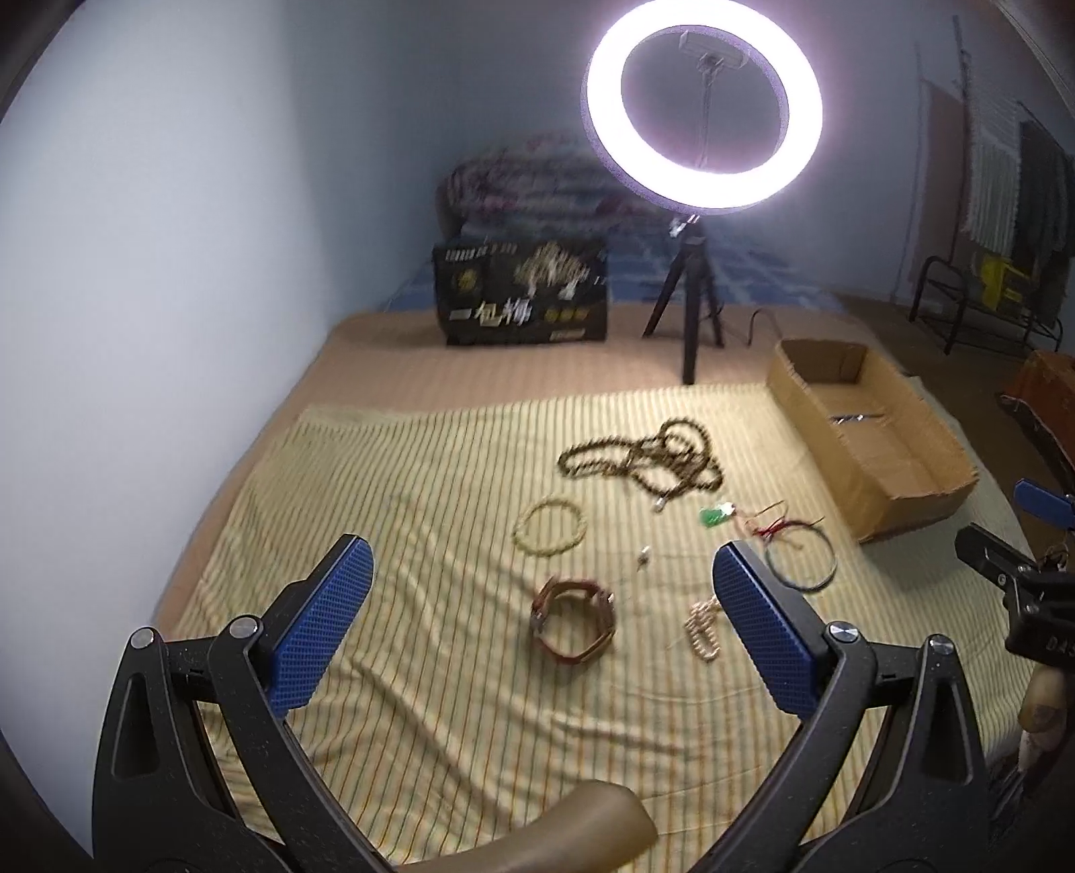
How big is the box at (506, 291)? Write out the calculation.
Real size ≈ 23.1 cm
Edge pixels: (435, 293), (606, 289)
Apparent size = sqrt((606 - 435)^2 + (293 - 289)^2) = 171 px
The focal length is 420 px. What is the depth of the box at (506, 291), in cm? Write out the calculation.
Depth = focal length * real size / apparent size = 420 * 23.1 / 171 = 56.7 cm
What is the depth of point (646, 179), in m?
0.387
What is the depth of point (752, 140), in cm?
32.4
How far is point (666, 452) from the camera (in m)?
0.382
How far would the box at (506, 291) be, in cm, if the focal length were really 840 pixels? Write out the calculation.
Depth = focal length * real size / apparent size = 840 * 23.1 / 171 = 113.5 cm
